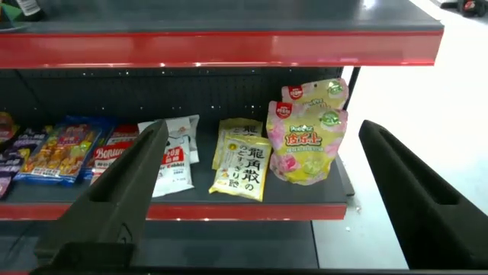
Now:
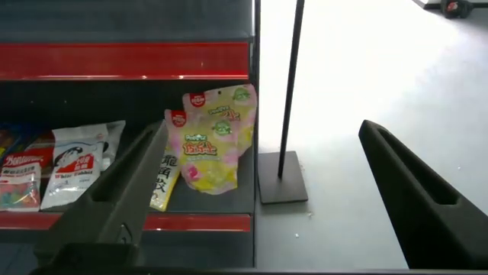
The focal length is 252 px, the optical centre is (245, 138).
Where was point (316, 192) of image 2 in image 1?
[360, 186]
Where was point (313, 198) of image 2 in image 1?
[358, 193]
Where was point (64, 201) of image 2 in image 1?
[161, 192]
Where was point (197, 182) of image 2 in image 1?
[292, 172]
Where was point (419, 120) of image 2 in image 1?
[452, 116]
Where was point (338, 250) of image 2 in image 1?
[390, 242]
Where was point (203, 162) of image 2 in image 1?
[304, 153]
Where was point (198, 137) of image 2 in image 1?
[304, 128]
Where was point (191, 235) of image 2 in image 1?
[250, 229]
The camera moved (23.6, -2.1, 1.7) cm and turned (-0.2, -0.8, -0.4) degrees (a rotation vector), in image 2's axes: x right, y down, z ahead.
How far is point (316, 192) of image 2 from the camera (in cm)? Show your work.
Match in image 1: (360, 186)
Lens distortion: small
Corrected for the turn = (360, 186) rotated by (0.2, 0.8, 0.4) degrees = (364, 186)
Shift in x = 364 - 316 = 48 px
Pixels from centre = 364 - 245 = 119 px
Depth = (focal length * move right - pixels from centre * move ahead) / shift = (252 * 23.6 - 119 * 1.7) / 48 = (5947.2 - 202.3) / 48 = 5744.9 / 48 = 119.7 cm
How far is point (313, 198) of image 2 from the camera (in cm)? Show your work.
Match in image 1: (358, 193)
Lens distortion: small
Corrected for the turn = (358, 193) rotated by (0.2, 0.8, 0.4) degrees = (362, 193)
Shift in x = 362 - 313 = 49 px
Pixels from centre = 362 - 245 = 117 px
Depth = (focal length * move right - pixels from centre * move ahead) / shift = (252 * 23.6 - 117 * 1.7) / 49 = (5947.2 - 198.9) / 49 = 5748.3 / 49 = 117.3 cm
